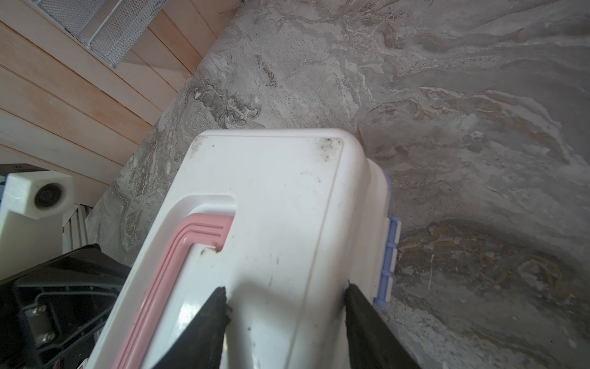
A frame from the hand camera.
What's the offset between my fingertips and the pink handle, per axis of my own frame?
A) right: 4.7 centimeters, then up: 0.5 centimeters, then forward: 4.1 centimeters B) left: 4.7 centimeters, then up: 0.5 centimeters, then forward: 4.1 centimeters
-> B
